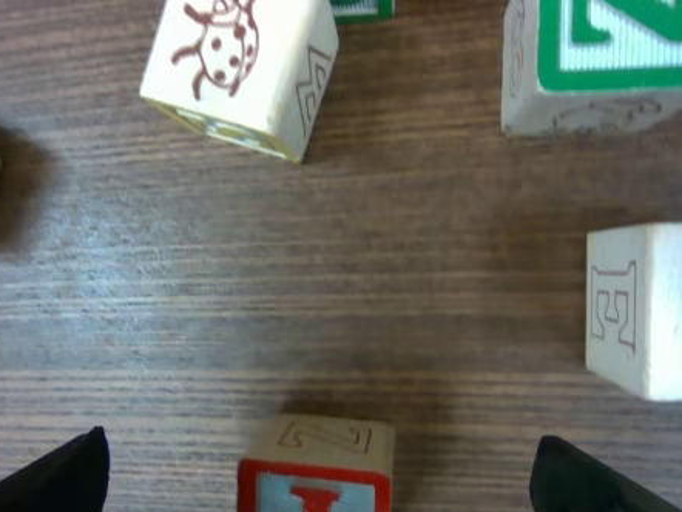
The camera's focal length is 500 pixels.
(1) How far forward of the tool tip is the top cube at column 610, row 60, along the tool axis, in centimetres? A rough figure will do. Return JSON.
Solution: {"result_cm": 2}
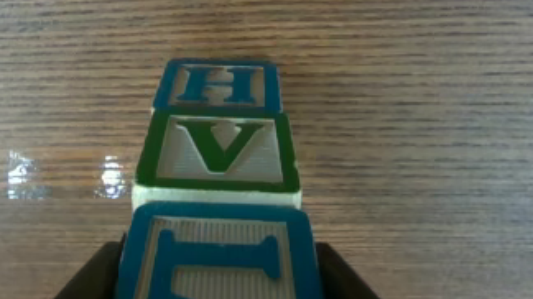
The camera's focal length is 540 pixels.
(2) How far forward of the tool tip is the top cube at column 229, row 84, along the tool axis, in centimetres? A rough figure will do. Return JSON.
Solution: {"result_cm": 4}
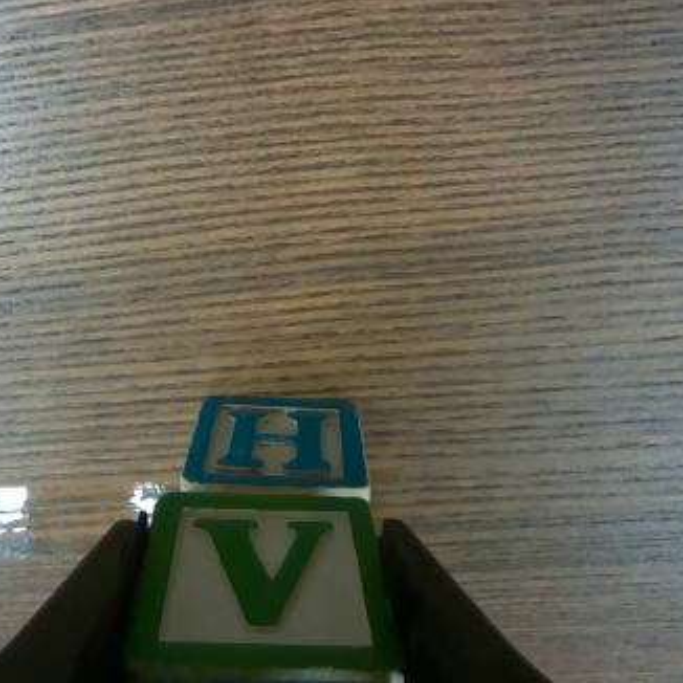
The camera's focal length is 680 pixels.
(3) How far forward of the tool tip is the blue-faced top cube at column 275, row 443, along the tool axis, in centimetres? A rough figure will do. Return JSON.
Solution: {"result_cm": 2}
